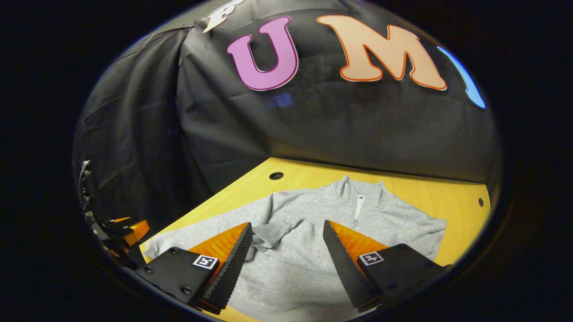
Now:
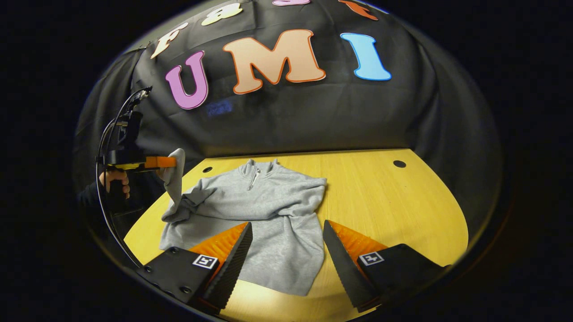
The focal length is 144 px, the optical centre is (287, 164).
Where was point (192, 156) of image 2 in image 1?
[253, 152]
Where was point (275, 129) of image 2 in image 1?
[386, 139]
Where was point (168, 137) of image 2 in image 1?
[225, 125]
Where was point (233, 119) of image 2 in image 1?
[329, 114]
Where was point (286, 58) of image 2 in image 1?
[406, 52]
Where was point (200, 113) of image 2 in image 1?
[278, 98]
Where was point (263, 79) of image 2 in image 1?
[383, 69]
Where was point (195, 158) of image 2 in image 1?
[257, 155]
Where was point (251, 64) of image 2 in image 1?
[365, 46]
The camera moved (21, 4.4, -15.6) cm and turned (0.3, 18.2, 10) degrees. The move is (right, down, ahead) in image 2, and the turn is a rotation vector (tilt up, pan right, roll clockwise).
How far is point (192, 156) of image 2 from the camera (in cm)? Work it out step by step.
In image 1: (253, 152)
Lens distortion: too large to triangulate
Estimated depth ≈ 68.6 cm
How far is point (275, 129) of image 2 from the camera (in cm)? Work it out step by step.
In image 1: (386, 139)
Lens distortion: too large to triangulate
Estimated depth ≈ 59.8 cm
